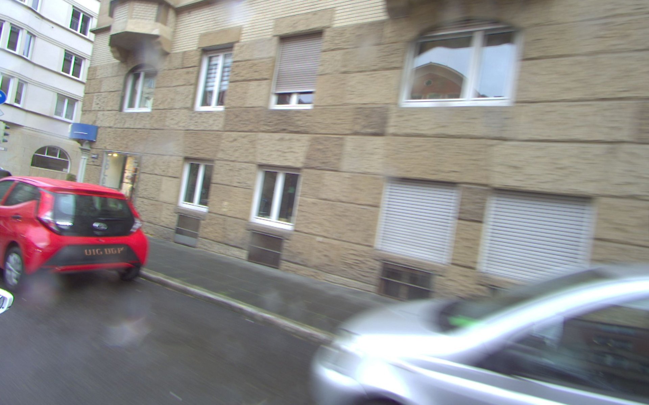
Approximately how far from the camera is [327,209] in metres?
7.16

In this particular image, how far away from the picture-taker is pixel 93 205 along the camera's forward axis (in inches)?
220

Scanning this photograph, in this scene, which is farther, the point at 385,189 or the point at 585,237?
the point at 385,189

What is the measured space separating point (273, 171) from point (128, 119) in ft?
21.9

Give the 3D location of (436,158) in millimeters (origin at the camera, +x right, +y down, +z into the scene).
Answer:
(2028, -933, 6102)

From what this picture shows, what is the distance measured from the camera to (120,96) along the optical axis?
11.9 m

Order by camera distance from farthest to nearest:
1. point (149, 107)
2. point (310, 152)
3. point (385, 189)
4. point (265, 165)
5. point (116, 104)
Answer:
point (116, 104) > point (149, 107) > point (265, 165) > point (310, 152) > point (385, 189)

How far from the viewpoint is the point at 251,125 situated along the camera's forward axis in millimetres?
8491

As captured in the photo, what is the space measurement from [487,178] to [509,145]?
60 cm

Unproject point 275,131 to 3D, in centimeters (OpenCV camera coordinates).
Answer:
(-121, -188, 807)

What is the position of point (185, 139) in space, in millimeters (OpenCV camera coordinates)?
(-4147, -2057, 9815)

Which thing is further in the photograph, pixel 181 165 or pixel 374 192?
pixel 181 165

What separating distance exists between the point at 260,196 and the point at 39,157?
29998 millimetres

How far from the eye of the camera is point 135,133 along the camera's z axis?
11.2 m

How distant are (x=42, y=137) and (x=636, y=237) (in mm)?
32123

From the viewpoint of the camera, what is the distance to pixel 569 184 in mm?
5061

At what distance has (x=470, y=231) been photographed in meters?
5.72

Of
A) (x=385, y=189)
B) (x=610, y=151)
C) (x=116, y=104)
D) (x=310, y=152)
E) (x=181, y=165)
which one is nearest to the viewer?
(x=610, y=151)

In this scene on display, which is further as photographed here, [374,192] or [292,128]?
[292,128]

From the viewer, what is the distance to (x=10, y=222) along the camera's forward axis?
4.37 metres

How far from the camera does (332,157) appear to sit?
720 cm

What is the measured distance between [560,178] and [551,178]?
4.8 inches

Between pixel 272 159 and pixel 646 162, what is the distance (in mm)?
6706
